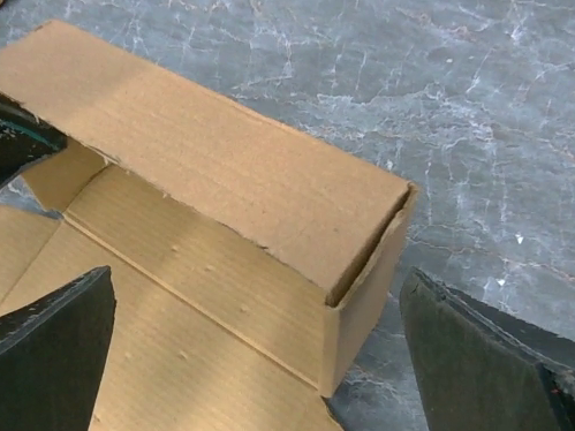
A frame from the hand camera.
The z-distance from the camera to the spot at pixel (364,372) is 233 mm.
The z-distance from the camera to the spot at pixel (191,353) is 243 mm.
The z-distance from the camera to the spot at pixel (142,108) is 185 mm.
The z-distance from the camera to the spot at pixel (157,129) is 179 mm.
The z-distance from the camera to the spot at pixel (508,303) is 237 mm.
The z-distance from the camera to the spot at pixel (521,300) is 237 mm.
